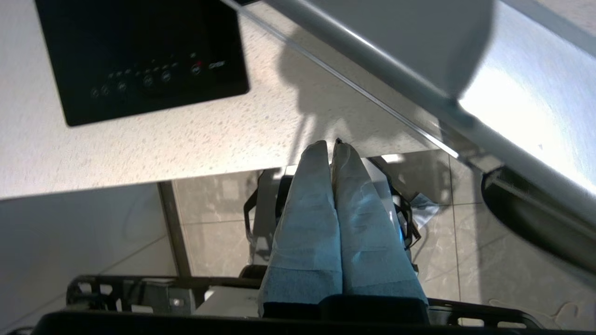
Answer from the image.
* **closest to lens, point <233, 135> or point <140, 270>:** point <233, 135>
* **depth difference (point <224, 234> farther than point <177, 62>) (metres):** 0.923
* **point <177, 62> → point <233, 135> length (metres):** 0.121
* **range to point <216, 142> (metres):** 0.408
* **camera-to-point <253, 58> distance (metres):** 0.373
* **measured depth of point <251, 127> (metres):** 0.393
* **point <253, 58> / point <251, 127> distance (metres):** 0.086
